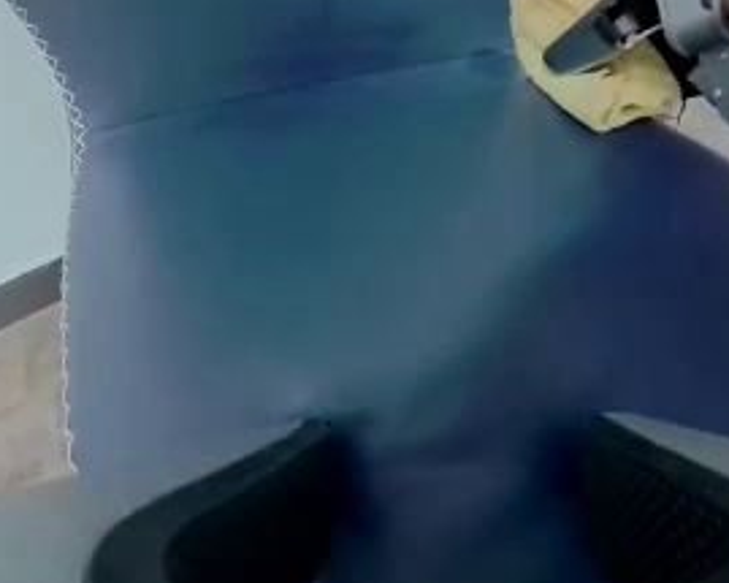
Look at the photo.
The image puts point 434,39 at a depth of 28.3 centimeters.
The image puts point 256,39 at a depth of 23.5 centimeters.
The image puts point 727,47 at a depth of 12.0 centimeters.
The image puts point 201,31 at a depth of 21.8 centimeters.
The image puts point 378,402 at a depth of 11.1 centimeters.
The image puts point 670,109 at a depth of 19.3 centimeters.
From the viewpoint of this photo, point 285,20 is 23.3 centimeters away.
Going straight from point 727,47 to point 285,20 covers 25.8 centimeters.
